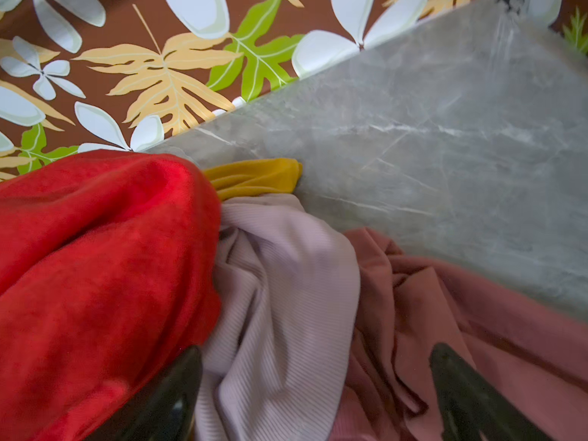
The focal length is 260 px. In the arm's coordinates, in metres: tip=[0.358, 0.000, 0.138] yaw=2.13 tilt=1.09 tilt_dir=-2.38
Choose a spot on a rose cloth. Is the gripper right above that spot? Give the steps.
Rose cloth: pixel (503, 332)
Where the gripper would land: (343, 368)
Offset right in the image ≈ 0.089 m
Offset up in the image ≈ 0.020 m
Image right, in the arm's axes = (cos(yaw), sin(yaw)) = (cos(2.13), sin(2.13)) = (-0.531, 0.848)
Image up, in the arm's axes = (-sin(yaw), cos(yaw)) = (-0.848, -0.531)
Move = offset right × image right + offset up × image up = 0.089 × (-0.531, 0.848) + 0.020 × (-0.848, -0.531) = (-0.064, 0.065) m
New position = tip + move = (0.358, 0.000) + (-0.064, 0.065) = (0.294, 0.065) m
Length of the move = √((-0.064)² + 0.065²) = 0.091 m
Lined up (within 0.02 m)? 0.091 ≥ 0.02, so no
